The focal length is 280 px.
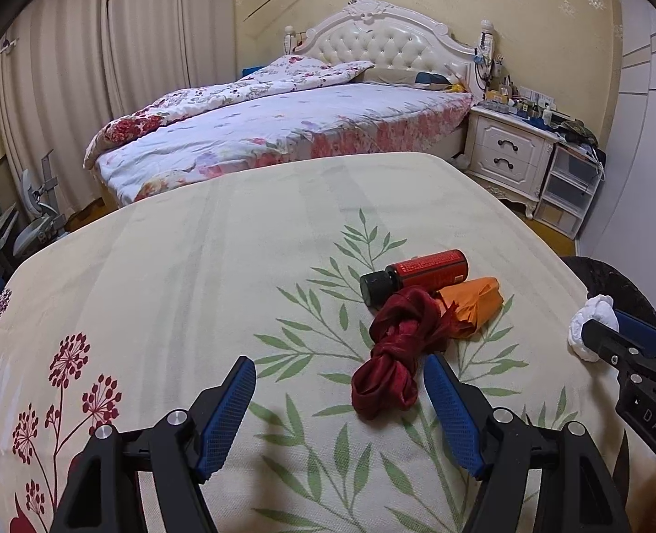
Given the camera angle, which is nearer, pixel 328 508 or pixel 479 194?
pixel 328 508

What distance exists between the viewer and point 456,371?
134 millimetres

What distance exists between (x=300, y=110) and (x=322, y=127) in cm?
19.7

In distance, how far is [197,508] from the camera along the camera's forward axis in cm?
3.8

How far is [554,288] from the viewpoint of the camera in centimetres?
16.9

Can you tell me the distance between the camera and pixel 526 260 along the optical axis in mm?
194

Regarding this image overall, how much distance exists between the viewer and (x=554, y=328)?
0.472 feet

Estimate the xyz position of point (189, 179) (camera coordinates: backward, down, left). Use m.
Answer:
(-0.370, -0.133, 0.206)

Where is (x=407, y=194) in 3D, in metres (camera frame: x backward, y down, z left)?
(-0.277, -0.076, -0.082)

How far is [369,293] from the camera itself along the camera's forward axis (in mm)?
161

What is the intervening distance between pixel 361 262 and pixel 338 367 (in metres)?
0.085

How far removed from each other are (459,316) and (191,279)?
19.1cm

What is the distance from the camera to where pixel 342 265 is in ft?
0.664

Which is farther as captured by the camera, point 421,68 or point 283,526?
point 421,68

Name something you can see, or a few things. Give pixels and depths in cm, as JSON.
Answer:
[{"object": "knotted cloth", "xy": [394, 348], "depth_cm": 12.3}]

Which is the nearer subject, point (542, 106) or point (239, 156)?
point (239, 156)

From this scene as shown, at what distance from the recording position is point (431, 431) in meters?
0.111

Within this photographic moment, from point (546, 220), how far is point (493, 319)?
5.631ft
